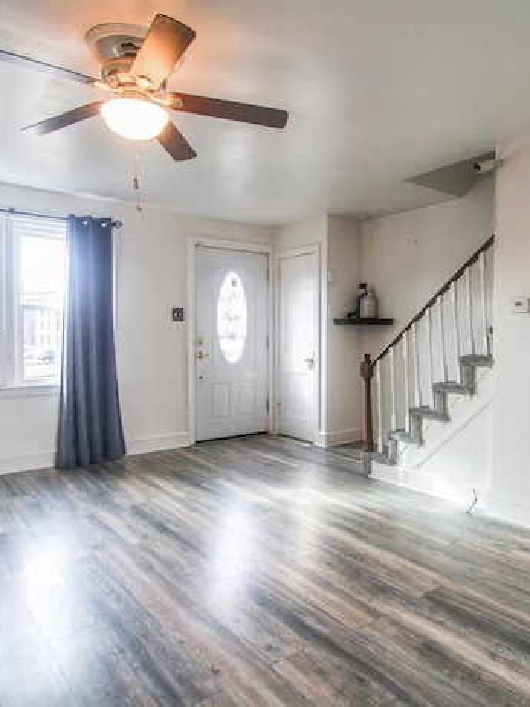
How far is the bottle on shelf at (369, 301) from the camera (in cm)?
547.7
